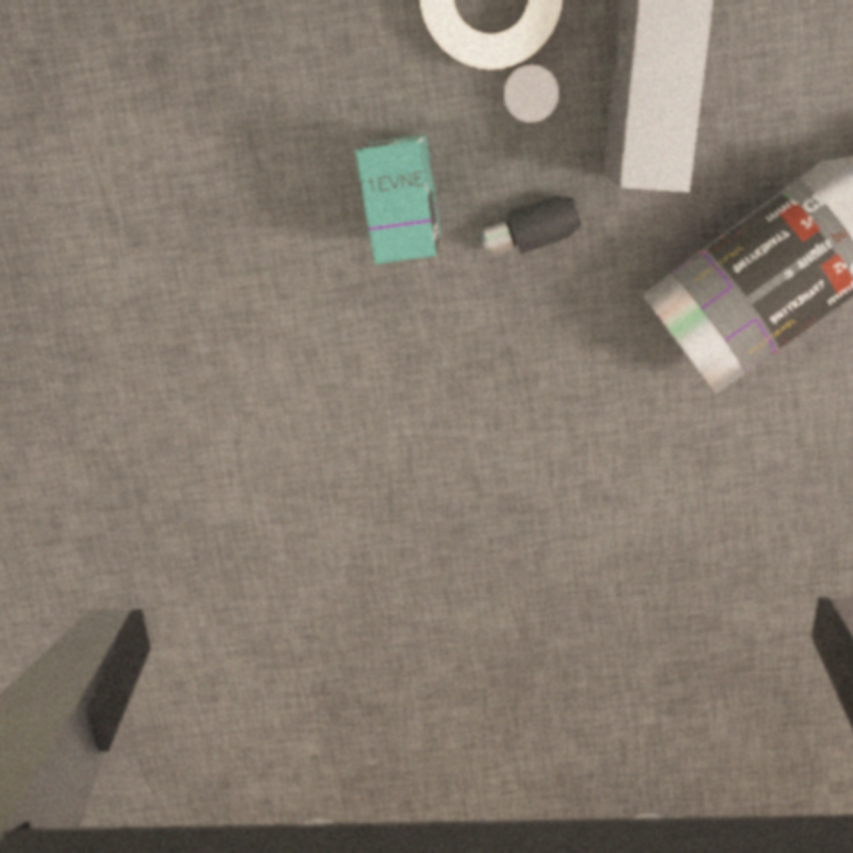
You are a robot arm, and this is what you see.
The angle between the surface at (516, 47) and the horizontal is 0 degrees.
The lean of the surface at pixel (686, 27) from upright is 90 degrees.
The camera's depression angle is 71 degrees.
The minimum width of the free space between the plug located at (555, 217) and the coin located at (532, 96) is 1.3 inches.
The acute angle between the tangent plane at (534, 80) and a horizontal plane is 0 degrees.
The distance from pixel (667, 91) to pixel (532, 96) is 2.9 inches.
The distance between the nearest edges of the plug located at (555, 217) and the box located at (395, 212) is 0.7 inches.
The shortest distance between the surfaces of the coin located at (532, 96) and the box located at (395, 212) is 1.5 inches.
